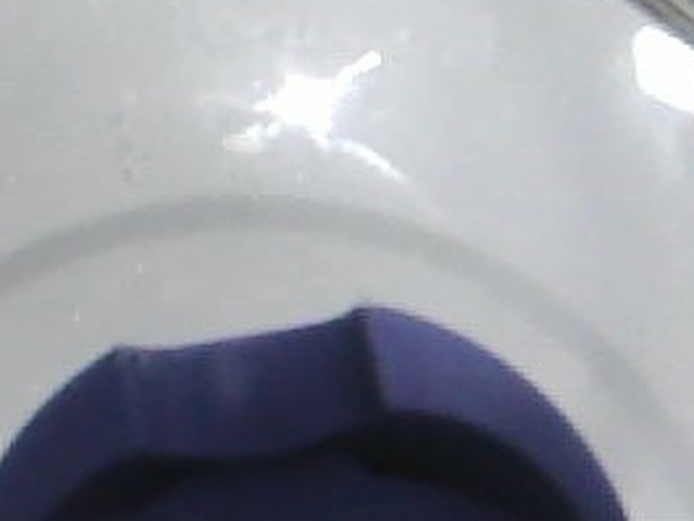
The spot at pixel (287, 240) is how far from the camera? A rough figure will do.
Approximately 21cm.
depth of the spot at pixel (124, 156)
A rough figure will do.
Approximately 21cm.
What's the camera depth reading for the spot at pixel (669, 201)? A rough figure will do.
Approximately 22cm.
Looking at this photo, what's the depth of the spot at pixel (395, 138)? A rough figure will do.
Approximately 21cm.
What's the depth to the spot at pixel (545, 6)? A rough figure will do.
Approximately 22cm.
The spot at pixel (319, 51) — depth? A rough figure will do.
Approximately 21cm.
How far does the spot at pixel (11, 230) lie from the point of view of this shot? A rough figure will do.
Approximately 21cm.
